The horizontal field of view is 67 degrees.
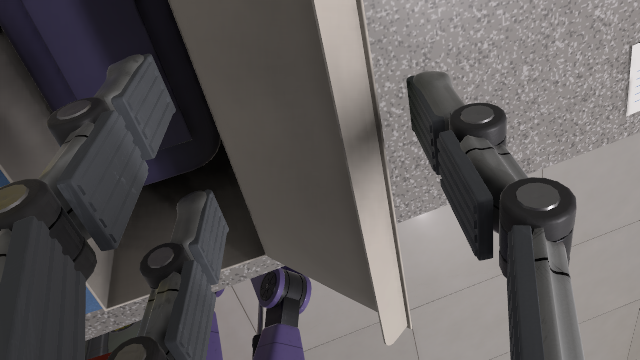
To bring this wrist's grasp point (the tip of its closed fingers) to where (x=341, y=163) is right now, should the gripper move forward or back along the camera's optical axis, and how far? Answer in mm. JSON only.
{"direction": "forward", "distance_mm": 25}

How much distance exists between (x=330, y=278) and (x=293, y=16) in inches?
5.24

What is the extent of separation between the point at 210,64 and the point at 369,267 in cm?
10.2

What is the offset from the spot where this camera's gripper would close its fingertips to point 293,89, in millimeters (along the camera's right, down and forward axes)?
(-4, -24, 18)

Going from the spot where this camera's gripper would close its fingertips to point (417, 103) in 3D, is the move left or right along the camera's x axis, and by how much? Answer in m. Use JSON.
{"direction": "right", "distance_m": 0.035}

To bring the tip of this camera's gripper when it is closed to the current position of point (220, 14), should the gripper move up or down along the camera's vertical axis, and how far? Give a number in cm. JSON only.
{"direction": "up", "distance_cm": 5.1}

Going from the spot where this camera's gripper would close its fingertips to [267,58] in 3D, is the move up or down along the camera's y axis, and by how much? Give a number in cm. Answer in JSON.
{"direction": "up", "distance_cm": 3.5}

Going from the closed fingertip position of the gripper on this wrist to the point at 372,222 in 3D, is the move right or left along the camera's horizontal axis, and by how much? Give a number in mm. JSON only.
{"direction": "right", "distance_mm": 24}

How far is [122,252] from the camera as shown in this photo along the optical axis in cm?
30.2

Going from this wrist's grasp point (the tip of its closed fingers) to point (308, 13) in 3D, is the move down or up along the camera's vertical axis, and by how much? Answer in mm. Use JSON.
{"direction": "up", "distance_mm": 42}

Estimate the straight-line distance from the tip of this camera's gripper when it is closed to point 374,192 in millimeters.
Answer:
29

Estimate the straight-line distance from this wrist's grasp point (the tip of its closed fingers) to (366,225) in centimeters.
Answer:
3.4

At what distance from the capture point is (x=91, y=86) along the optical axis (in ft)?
0.86

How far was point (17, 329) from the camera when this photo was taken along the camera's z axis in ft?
0.22

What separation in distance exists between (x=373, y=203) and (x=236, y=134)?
0.260 ft

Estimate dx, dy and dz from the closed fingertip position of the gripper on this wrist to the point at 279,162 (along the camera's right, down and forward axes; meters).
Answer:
(-0.012, 0.000, 0.052)

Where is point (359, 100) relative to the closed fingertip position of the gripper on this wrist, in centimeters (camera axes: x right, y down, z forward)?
(1.7, -1.6, -0.9)

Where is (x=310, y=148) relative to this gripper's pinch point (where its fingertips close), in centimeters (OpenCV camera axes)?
(0.2, -0.4, 3.2)

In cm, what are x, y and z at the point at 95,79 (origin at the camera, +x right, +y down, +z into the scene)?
(-12.0, -5.4, 26.1)

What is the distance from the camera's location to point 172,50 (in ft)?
0.87
